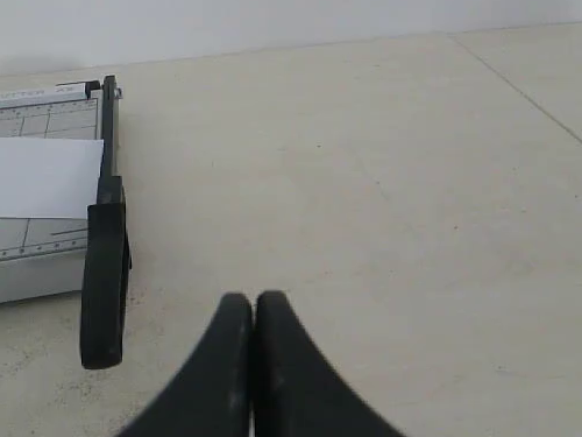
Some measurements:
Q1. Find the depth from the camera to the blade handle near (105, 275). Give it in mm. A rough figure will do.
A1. 277

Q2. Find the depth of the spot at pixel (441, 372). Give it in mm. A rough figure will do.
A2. 321

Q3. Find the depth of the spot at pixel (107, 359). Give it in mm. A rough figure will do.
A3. 247

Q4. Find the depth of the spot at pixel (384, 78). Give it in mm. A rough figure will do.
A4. 601

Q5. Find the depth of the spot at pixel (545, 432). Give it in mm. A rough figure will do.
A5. 295

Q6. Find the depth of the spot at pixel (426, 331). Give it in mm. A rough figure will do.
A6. 341

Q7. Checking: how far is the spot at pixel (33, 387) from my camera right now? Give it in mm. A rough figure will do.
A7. 309

